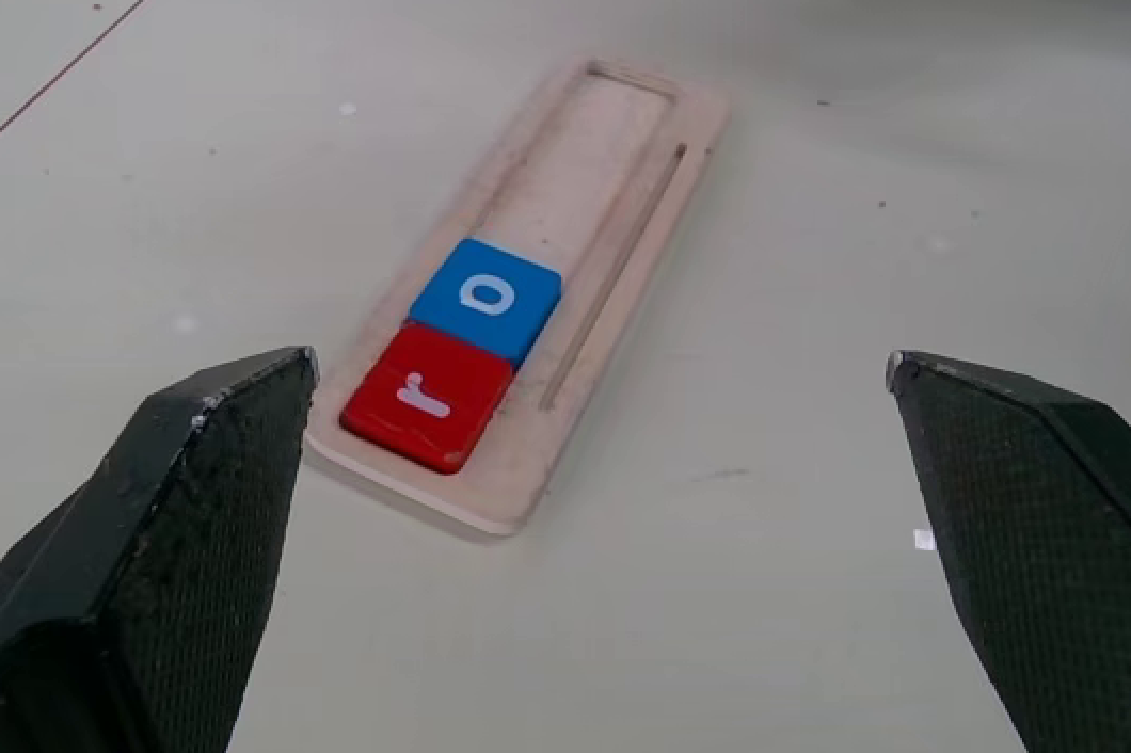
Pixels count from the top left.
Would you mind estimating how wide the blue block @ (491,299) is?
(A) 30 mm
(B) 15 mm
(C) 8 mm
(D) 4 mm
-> (A) 30 mm
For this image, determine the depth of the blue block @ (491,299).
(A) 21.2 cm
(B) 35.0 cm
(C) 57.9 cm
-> (A) 21.2 cm
